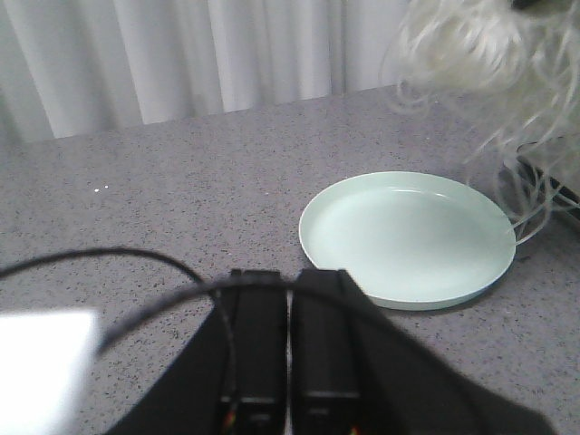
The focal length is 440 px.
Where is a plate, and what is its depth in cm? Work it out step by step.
Location: (421, 240)
Edges: (301, 241), (515, 241)
Apparent span = 515 − 301 = 214 px
Real span ≈ 17.8 cm
Depth = focal length × real span / apparent span = 440 × 17.8 / 214 = 36.6 cm
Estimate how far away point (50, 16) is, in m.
0.606
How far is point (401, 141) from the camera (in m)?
0.573
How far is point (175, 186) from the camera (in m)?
0.530
